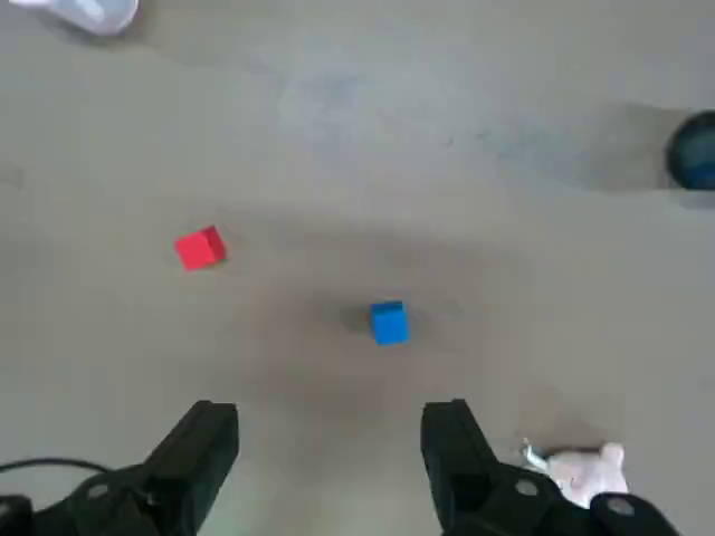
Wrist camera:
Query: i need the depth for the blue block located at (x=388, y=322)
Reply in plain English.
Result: It's roughly 464 mm from the lens.
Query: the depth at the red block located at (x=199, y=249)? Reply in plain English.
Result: 446 mm.
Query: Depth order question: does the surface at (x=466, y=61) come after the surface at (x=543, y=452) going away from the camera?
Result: no
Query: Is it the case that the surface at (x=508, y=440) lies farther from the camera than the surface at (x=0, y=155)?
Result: yes
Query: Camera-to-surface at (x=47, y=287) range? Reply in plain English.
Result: Looks like 490 mm.
